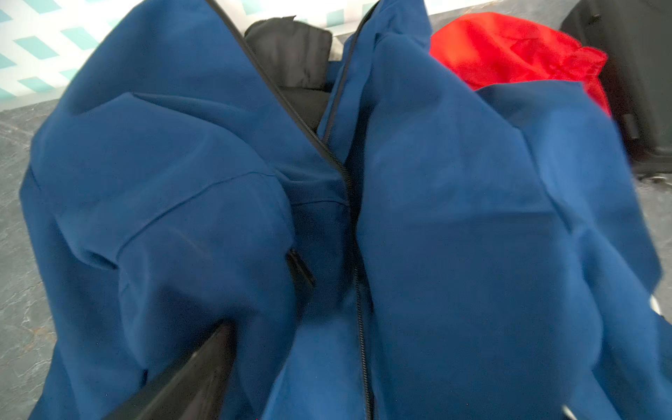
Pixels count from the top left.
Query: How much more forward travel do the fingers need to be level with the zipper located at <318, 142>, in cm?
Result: 13.7 cm
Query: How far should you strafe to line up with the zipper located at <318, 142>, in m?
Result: left: 0.017 m
